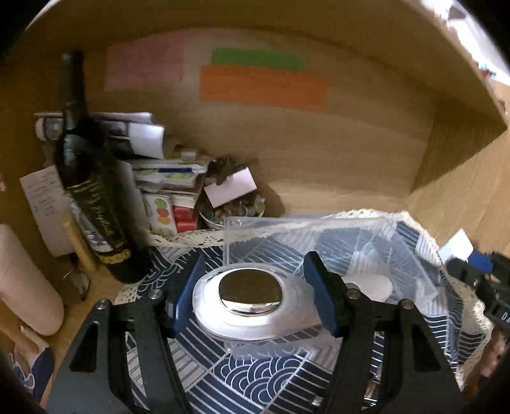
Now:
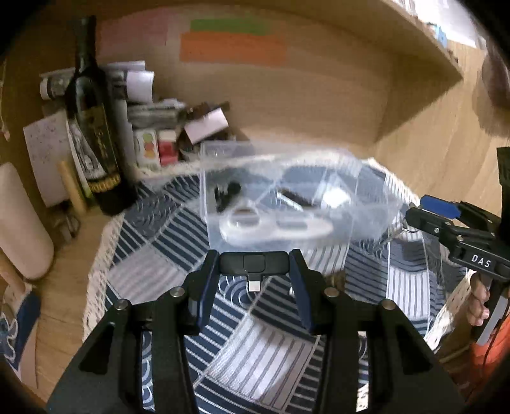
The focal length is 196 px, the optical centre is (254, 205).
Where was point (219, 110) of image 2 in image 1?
[246, 170]
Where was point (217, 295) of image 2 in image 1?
[236, 392]
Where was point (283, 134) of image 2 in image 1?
[316, 190]
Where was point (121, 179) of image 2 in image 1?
[132, 252]
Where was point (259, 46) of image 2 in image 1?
[295, 86]
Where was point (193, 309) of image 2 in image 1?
on the gripper
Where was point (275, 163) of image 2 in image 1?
[306, 228]
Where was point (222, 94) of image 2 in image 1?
[249, 144]
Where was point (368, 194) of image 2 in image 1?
[404, 275]
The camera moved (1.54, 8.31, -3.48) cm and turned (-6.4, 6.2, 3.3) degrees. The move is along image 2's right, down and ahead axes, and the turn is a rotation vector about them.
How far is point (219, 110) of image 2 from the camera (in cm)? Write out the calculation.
Same point in image 1: (246, 170)
Lens distortion: too large to triangulate
Estimated depth ≈ 30.2 cm
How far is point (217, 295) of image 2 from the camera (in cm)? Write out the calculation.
Same point in image 1: (236, 392)
Lens distortion: too large to triangulate
Estimated depth ≈ 17.9 cm
